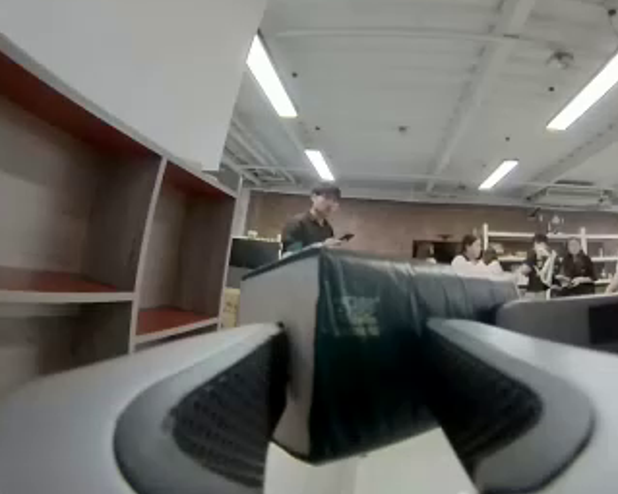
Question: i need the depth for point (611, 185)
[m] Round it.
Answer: 3.4 m.

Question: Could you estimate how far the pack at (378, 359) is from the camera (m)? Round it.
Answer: 0.1 m.

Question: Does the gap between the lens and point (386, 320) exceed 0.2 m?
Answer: Nope.

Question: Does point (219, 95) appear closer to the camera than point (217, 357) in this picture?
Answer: Nope.

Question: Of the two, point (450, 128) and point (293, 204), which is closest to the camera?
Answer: Point (450, 128).

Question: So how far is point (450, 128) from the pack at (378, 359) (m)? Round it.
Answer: 3.6 m.

